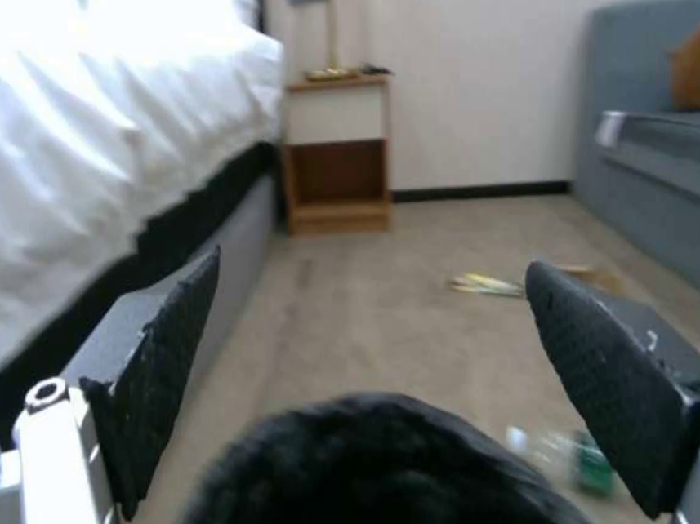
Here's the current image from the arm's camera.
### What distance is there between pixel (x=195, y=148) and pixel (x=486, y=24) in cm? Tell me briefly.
My estimate is 139 centimeters.

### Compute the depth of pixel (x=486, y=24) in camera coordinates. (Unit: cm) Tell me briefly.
Estimated at 169 centimeters.

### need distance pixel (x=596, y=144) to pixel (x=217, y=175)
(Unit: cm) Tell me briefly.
Approximately 138 centimeters.

